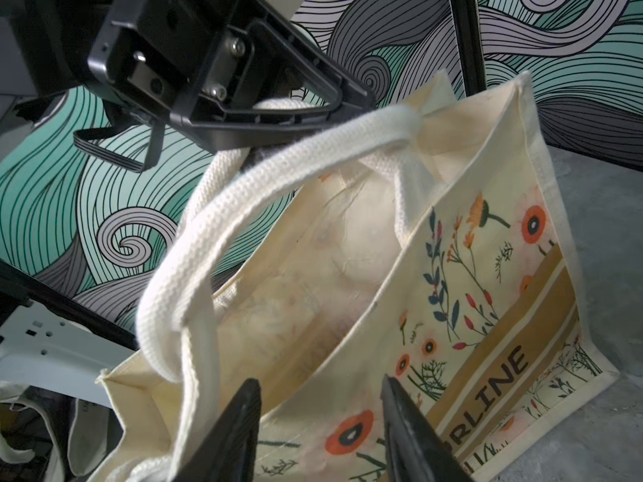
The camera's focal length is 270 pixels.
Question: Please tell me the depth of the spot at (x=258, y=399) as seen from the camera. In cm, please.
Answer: around 8.0 centimeters

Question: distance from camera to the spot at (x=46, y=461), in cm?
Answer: around 55.1 centimeters

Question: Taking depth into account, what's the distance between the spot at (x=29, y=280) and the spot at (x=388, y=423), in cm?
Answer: around 79.2 centimeters

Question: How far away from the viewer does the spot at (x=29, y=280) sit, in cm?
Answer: around 56.2 centimeters

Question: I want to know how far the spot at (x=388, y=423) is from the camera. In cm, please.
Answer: around 8.6 centimeters

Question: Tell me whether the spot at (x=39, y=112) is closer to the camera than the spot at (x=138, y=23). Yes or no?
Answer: no

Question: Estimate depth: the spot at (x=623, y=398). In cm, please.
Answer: around 27.7 centimeters

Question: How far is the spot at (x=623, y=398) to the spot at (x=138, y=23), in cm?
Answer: around 47.2 centimeters

